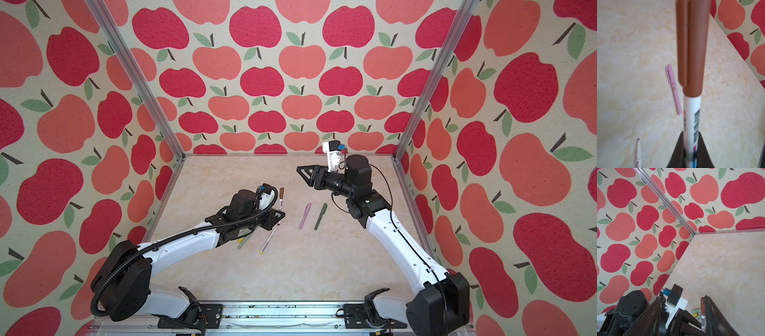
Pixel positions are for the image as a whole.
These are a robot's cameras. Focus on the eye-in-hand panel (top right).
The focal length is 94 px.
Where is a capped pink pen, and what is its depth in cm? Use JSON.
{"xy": [674, 90], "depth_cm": 25.8}
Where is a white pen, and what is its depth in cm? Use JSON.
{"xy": [692, 115], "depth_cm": 5.4}
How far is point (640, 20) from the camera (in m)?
0.309
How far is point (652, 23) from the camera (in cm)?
32.9
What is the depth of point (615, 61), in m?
0.225
